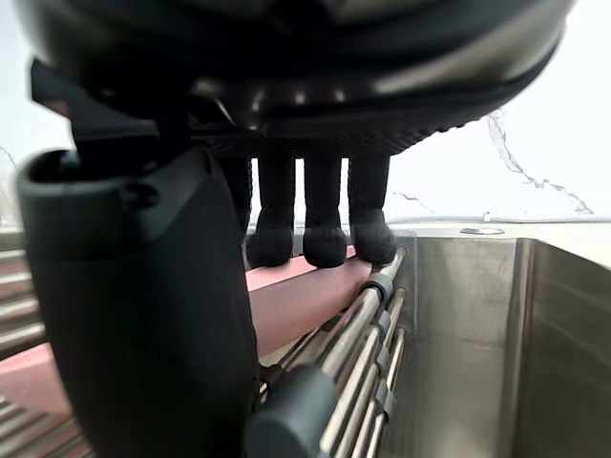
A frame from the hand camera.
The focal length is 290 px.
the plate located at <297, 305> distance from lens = 4.3 inches
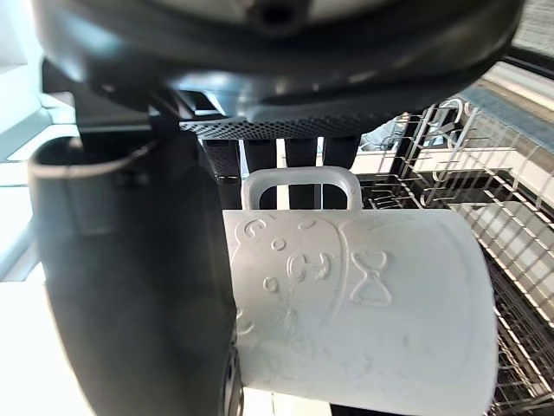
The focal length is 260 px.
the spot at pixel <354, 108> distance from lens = 2.3 inches
